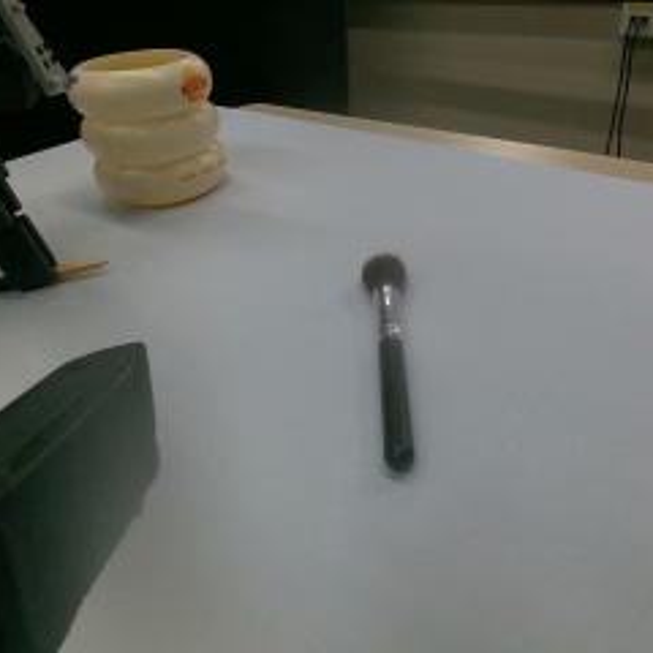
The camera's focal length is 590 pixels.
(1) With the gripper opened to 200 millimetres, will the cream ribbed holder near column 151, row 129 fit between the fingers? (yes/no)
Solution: Yes.
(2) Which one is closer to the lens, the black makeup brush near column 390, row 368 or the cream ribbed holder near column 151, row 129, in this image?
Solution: The black makeup brush is closer to the camera.
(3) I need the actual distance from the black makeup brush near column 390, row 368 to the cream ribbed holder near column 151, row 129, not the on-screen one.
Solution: About 10.9 inches apart.
